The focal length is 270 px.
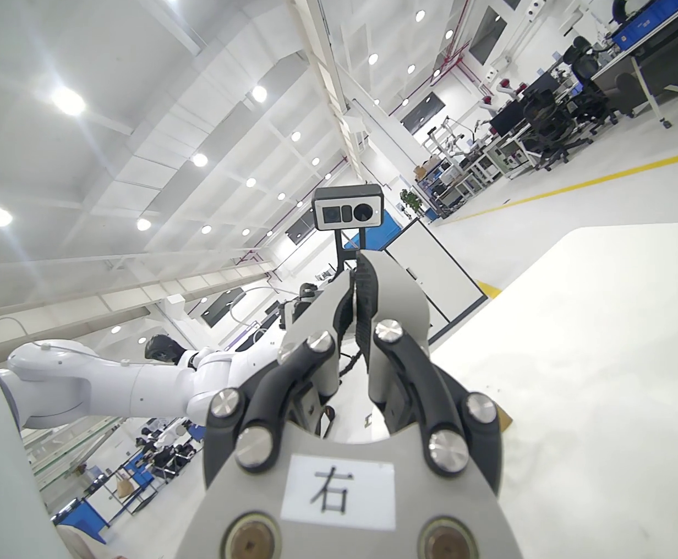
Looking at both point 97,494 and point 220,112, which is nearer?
point 220,112

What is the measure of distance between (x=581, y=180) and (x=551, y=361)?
128.91 inches

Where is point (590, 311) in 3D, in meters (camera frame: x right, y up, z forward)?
(0.342, -0.044, 0.333)

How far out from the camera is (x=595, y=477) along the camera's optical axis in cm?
19.8

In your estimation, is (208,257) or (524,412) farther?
(208,257)

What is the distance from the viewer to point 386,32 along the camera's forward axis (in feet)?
14.21

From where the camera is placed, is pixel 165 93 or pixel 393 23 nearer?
pixel 165 93

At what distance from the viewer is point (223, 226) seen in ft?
19.59

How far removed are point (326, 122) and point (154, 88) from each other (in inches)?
137.76

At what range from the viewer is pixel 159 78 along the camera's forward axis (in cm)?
298.1

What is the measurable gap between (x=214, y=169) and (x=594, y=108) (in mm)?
5739

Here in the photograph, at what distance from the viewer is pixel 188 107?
3250 mm

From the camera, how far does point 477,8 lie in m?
5.00

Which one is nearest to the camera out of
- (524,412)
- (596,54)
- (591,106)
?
(524,412)

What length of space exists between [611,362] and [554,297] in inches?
6.95

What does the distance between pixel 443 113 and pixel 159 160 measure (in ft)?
20.33

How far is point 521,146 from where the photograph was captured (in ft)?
12.52

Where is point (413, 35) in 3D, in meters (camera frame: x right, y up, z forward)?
(1.556, 5.063, 4.957)

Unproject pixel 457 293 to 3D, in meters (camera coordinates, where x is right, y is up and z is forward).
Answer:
(0.958, -0.103, 2.051)

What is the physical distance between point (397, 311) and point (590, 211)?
2.75 metres

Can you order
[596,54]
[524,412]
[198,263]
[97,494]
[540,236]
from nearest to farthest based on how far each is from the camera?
[524,412] < [540,236] < [596,54] < [97,494] < [198,263]

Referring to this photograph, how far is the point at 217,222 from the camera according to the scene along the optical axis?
5722mm

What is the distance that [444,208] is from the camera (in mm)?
5852
